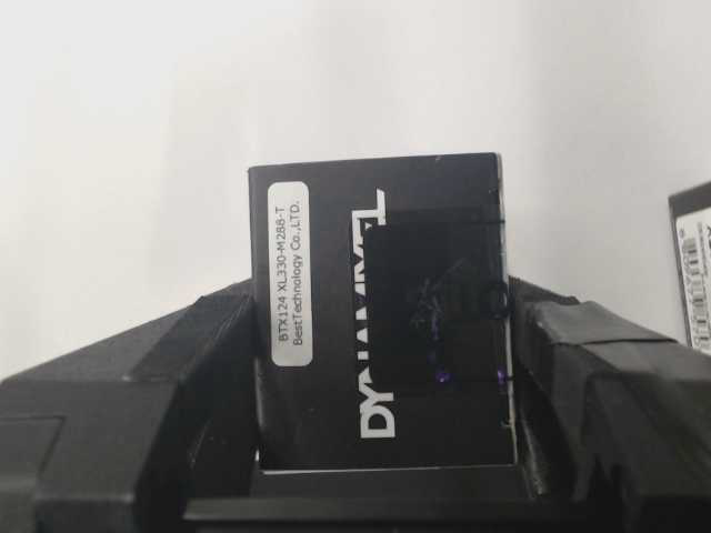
**Question:** What's the z-distance of the surface at x=226, y=278 from the camera? Use cm.
**Answer:** ~18 cm.

**Question:** Estimate the real-world distance between the surface at x=162, y=285 and the surface at x=503, y=234. Use cm.
**Answer:** ~9 cm.

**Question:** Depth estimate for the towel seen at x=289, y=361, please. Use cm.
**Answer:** No towel in view, so I can't say.

**Question:** Point to any box, then give the depth in cm.
**Answer:** x=378, y=243, 13 cm

